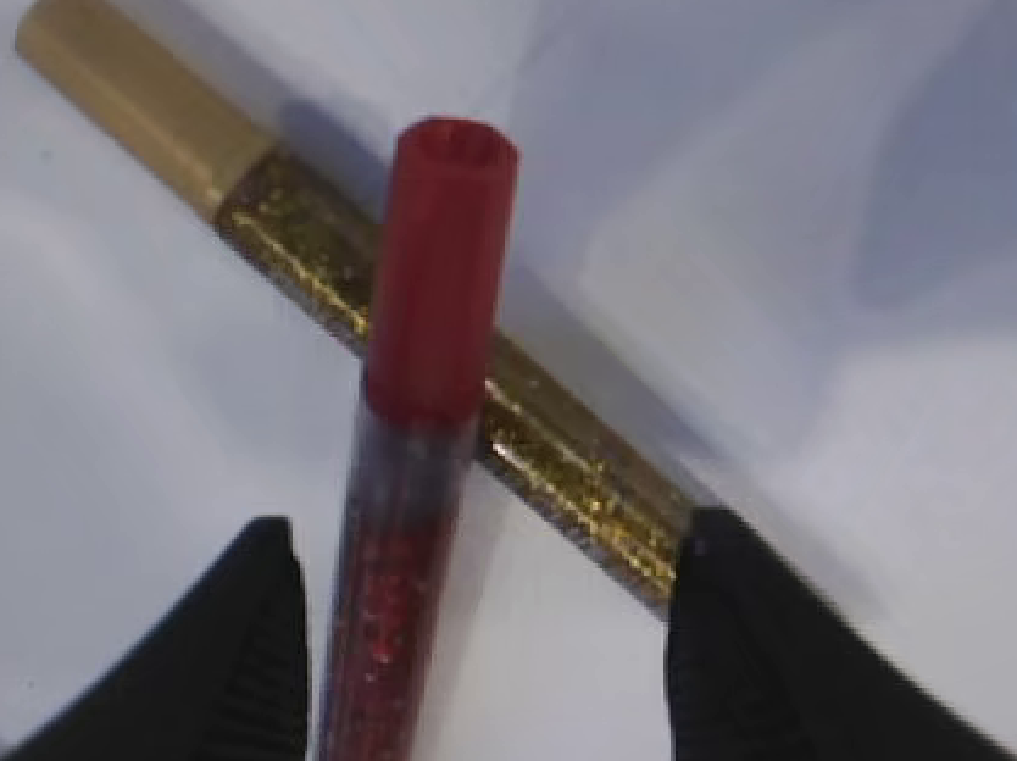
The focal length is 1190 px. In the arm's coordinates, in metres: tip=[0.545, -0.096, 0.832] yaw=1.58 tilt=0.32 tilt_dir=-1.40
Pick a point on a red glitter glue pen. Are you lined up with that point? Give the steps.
Red glitter glue pen: at (406, 486)
Going straight down, the gripper lands at: (548, 395)
Offset right in the image ~ -0.013 m
Offset up in the image ~ -0.007 m
Image right, in the arm's axes = (cos(yaw), sin(yaw)) = (cos(1.58), sin(1.58)) = (-0.009, 1.000)
Image up, in the arm's axes = (-sin(yaw), cos(yaw)) = (-1.000, -0.009)
Move = offset right * image right + offset up * image up = -0.013 * (-0.009, 1.000) + (-0.007) * (-1.000, -0.009) = (0.007, -0.013) m
Goal = tip + move = (0.545, -0.096) + (0.007, -0.013) = (0.552, -0.109) m
Length of the move = sqrt(0.007**2 + (-0.013)**2) = 0.015 m
Lined up (within 0.02 m)? 0.015 < 0.02, so yes
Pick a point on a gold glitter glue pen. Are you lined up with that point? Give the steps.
Gold glitter glue pen: at (342, 254)
Going straight down, the gripper lands at: (548, 395)
Offset right in the image ~ -0.026 m
Offset up in the image ~ 0.016 m
Image right, in the arm's axes = (cos(yaw), sin(yaw)) = (cos(1.58), sin(1.58)) = (-0.009, 1.000)
Image up, in the arm's axes = (-sin(yaw), cos(yaw)) = (-1.000, -0.009)
Move = offset right * image right + offset up * image up = -0.026 * (-0.009, 1.000) + 0.016 * (-1.000, -0.009) = (-0.016, -0.026) m
Goal = tip + move = (0.545, -0.096) + (-0.016, -0.026) = (0.529, -0.122) m
Length of the move = sqrt((-0.016)**2 + (-0.026)**2) = 0.031 m
Lined up (within 0.02 m)? 0.031 >= 0.02, so no
